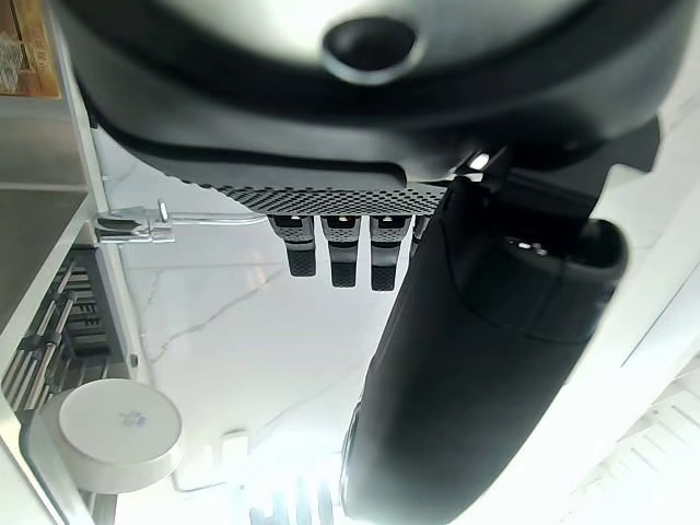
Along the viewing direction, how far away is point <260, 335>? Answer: ~821 millimetres
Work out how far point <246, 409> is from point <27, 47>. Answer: ~865 millimetres
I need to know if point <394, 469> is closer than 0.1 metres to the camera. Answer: yep
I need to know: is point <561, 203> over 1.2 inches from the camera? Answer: yep
